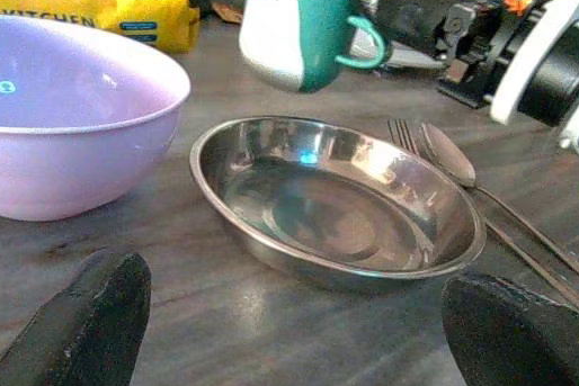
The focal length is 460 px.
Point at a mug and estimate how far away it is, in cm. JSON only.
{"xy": [297, 25], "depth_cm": 22.8}
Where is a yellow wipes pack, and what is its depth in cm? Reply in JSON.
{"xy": [152, 14], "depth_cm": 36.4}
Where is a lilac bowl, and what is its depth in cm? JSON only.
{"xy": [34, 118], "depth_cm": 23.0}
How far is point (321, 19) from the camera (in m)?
0.226
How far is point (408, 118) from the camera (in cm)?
43.0
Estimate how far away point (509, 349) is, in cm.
7.9
